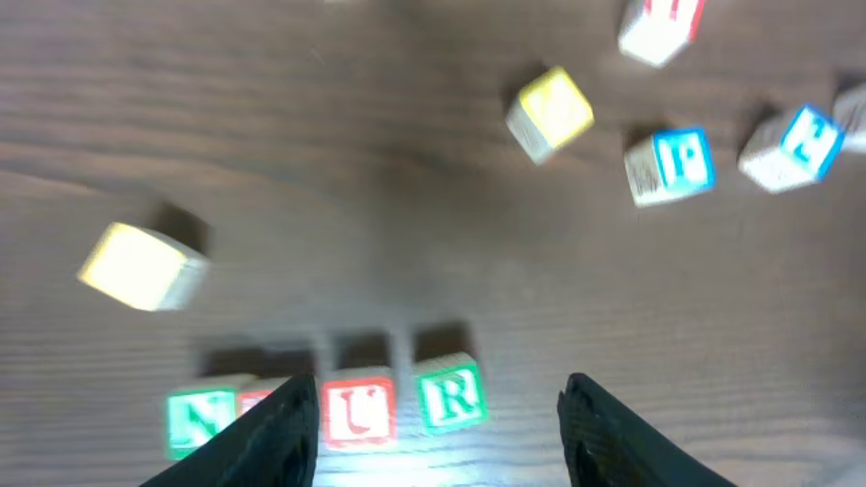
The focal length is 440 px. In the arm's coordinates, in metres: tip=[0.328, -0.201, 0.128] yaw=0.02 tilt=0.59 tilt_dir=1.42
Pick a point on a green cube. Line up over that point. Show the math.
Green cube: pixel (447, 376)
Spot straight below the gripper: (403, 340)
Gap right in the image ≈ 0.019 m
Gap up in the image ≈ -0.013 m
Image right, in the arm's axes = (cos(yaw), sin(yaw)) = (cos(0.02), sin(0.02)) = (1.000, 0.020)
Image up, in the arm's axes = (-sin(yaw), cos(yaw)) = (-0.020, 1.000)
Move = gap right · image right + gap up · image up = 0.019 · (1.000, 0.020) + (-0.013) · (-0.020, 1.000) = (0.019, -0.013) m
Target = tip + move = (0.328, -0.201) + (0.019, -0.013) = (0.347, -0.214) m
Distance to move = √(0.019² + (-0.013)²) = 0.023 m
Lined up already (within 0.02 m)? 0.023 ≥ 0.02, so no
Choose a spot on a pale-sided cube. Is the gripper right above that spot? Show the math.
Pale-sided cube: pixel (789, 154)
Spot straight below the gripper: (403, 340)
Gap right in the image ≈ 0.202 m
Gap up in the image ≈ 0.100 m
Image right, in the arm's axes = (cos(yaw), sin(yaw)) = (cos(0.02), sin(0.02)) = (1.000, 0.020)
Image up, in the arm's axes = (-sin(yaw), cos(yaw)) = (-0.020, 1.000)
Move = gap right · image right + gap up · image up = 0.202 · (1.000, 0.020) + 0.100 · (-0.020, 1.000) = (0.200, 0.104) m
Target = tip + move = (0.328, -0.201) + (0.200, 0.104) = (0.528, -0.097) m
Distance to move = √(0.200² + 0.104²) = 0.225 m
Lined up (within 0.02 m)? 0.225 ≥ 0.02, so no
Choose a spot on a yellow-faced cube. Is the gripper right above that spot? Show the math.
Yellow-faced cube: pixel (548, 117)
Spot straight below the gripper: (403, 340)
Gap right in the image ≈ 0.069 m
Gap up in the image ≈ 0.115 m
Image right, in the arm's axes = (cos(yaw), sin(yaw)) = (cos(0.02), sin(0.02)) = (1.000, 0.020)
Image up, in the arm's axes = (-sin(yaw), cos(yaw)) = (-0.020, 1.000)
Move = gap right · image right + gap up · image up = 0.069 · (1.000, 0.020) + 0.115 · (-0.020, 1.000) = (0.067, 0.116) m
Target = tip + move = (0.328, -0.201) + (0.067, 0.116) = (0.395, -0.085) m
Distance to move = √(0.067² + 0.116²) = 0.134 m
Lined up (within 0.02 m)? 0.134 ≥ 0.02, so no
